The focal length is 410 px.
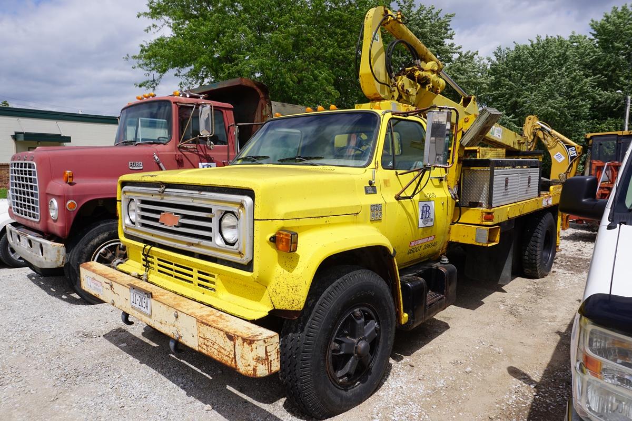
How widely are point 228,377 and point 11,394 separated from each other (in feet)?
5.32

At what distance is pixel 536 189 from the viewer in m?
6.07

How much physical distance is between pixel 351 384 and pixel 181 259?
5.02 feet

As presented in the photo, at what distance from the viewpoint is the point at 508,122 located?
67.5 ft

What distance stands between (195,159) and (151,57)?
41.0 ft

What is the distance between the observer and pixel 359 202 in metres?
3.05

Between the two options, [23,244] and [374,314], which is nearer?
[374,314]

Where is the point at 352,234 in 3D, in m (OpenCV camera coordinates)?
(0.25, 0.17, 2.85)

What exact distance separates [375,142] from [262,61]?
1113cm

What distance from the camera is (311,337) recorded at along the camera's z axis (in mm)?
2590

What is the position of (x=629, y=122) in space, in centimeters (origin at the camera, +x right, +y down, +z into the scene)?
(1640, -462, 2164)

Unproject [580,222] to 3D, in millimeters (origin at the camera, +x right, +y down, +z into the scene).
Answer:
(7385, 331, 11531)

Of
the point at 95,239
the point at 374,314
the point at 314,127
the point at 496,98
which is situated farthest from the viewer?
the point at 496,98

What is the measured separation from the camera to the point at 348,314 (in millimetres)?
2877

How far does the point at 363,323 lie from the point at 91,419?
200 cm

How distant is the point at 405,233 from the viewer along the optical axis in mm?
3525

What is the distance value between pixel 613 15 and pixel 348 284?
28147 mm

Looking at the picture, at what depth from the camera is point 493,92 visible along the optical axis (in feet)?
71.7

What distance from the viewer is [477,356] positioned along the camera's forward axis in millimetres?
3840

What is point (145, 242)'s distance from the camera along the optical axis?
3.44m

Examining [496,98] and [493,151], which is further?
[496,98]

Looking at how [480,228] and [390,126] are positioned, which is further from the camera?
[480,228]

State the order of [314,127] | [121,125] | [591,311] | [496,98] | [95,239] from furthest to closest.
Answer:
[496,98], [121,125], [95,239], [314,127], [591,311]
